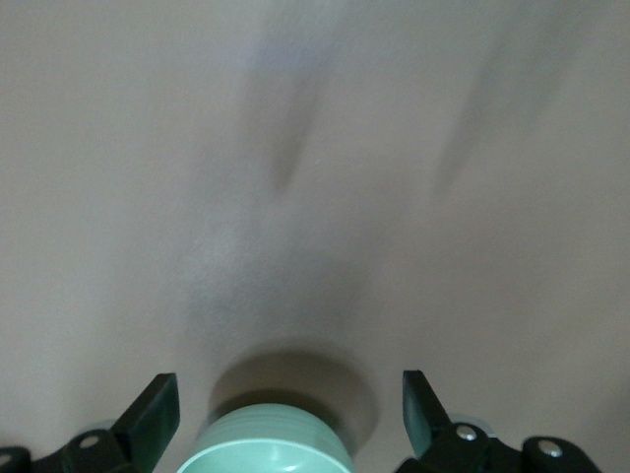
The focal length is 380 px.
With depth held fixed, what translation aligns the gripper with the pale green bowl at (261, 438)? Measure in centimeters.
Shift 2.4 cm to the left and 7.5 cm down.
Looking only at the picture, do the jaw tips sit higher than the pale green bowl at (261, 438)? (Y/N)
Y.
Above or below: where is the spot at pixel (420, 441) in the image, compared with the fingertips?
The spot at pixel (420, 441) appears below the fingertips in the image.
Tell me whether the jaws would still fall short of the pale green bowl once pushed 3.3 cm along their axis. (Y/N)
Y
